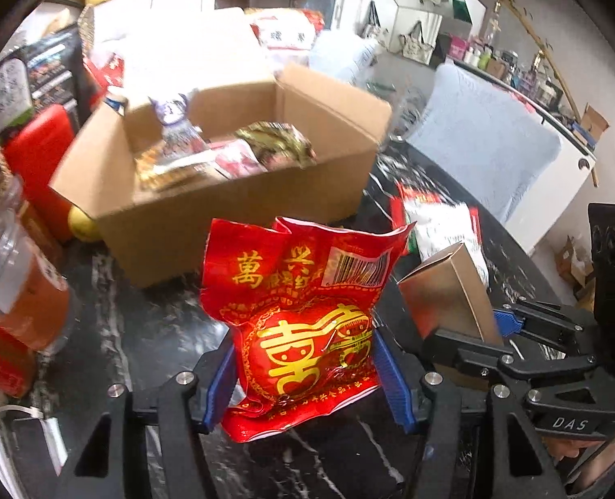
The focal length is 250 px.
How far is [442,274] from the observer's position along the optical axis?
11.3cm

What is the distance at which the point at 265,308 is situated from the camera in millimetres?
95

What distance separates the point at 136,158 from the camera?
0.28m

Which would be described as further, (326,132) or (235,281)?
(326,132)

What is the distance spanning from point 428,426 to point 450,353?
7.0 cm

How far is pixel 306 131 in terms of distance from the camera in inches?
11.94

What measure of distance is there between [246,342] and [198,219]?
0.337ft

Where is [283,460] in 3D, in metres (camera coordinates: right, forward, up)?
(-0.016, 0.117, -0.134)

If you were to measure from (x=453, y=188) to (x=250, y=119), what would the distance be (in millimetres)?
344

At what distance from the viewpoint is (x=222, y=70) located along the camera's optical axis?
28.7 centimetres

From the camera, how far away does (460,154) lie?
585 mm

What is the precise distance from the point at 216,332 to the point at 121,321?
88 millimetres

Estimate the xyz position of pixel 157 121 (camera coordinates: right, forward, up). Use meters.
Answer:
(-0.208, 0.268, 0.183)

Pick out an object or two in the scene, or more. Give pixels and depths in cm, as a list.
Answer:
- open cardboard box (235, 184): 15.1 cm

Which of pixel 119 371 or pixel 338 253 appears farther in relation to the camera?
pixel 119 371

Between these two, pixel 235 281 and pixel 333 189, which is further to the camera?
pixel 333 189

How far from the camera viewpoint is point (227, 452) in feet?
0.38

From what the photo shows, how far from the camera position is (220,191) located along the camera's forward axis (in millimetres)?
150
